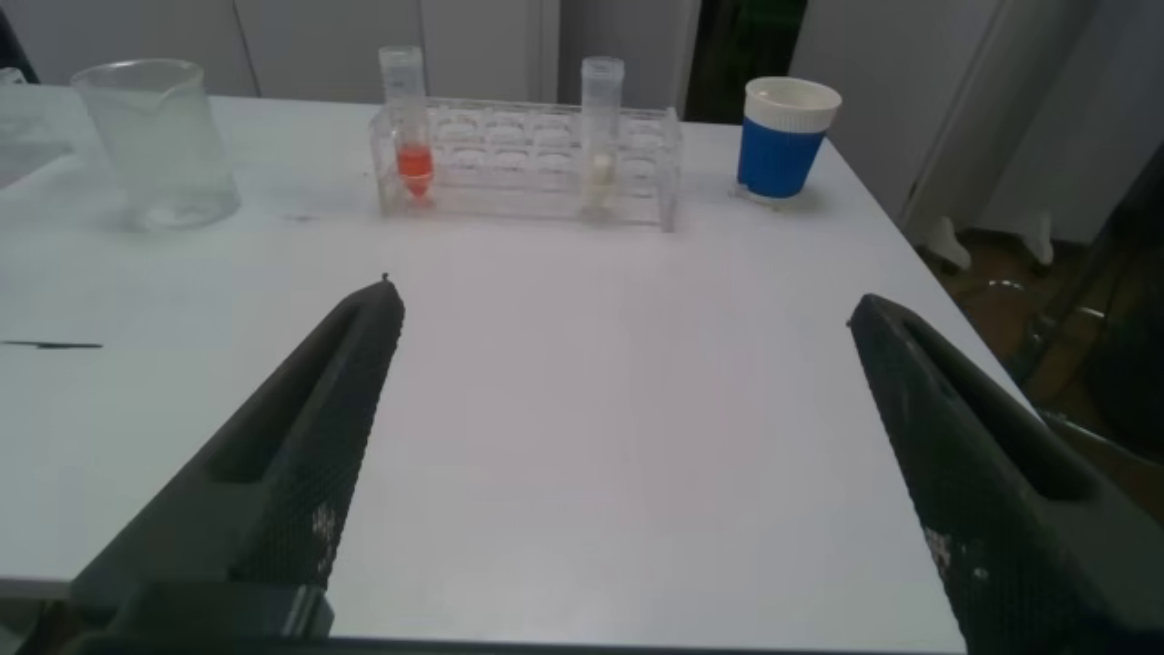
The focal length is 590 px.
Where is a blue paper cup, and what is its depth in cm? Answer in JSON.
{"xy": [790, 106], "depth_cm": 51.4}
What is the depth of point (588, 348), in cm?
36.9
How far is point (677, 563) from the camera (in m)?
0.263
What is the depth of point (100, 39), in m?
1.238
